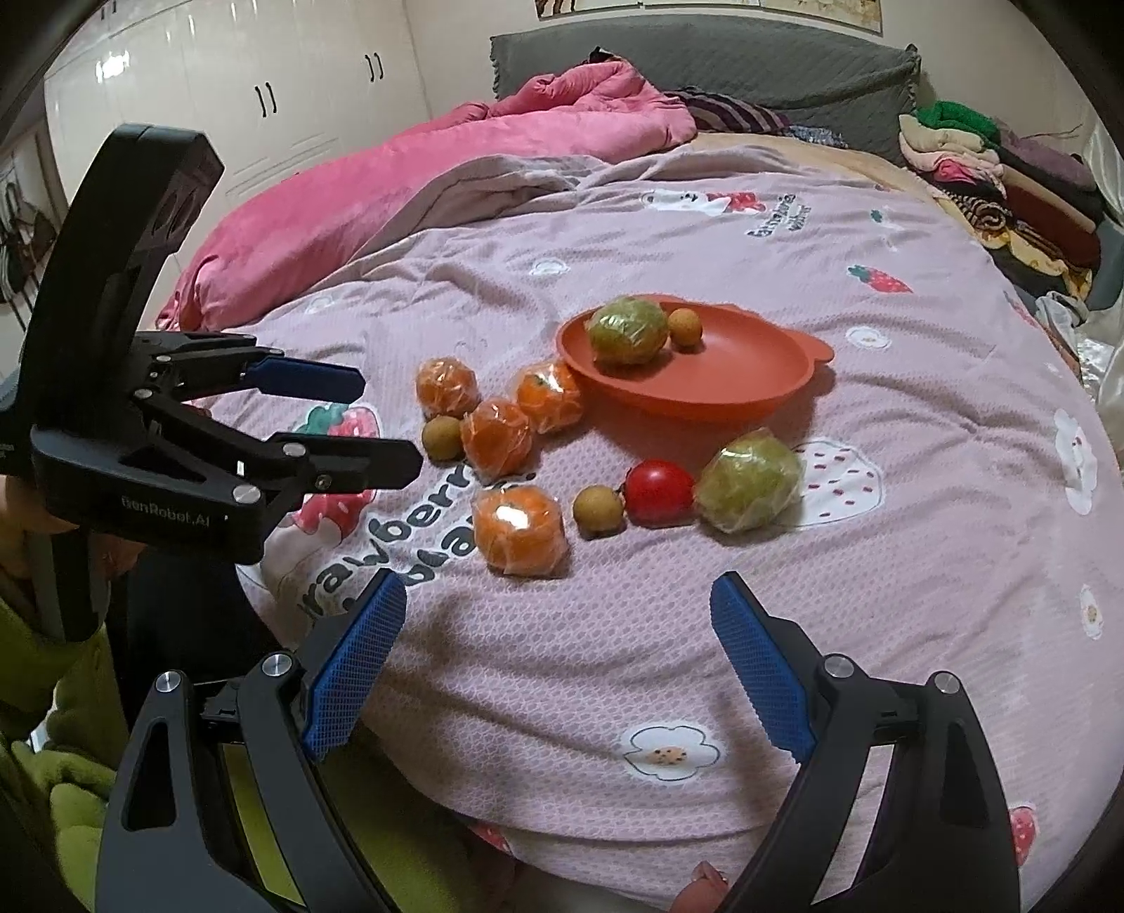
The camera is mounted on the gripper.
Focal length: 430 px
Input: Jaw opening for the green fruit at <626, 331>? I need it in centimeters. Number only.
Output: 5.0
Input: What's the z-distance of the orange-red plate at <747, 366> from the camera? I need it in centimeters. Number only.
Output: 24.3
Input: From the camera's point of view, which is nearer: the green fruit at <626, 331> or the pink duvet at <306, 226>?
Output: green fruit
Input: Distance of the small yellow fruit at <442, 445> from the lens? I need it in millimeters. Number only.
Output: 238
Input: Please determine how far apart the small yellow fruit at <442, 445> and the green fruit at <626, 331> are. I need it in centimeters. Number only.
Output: 12.4
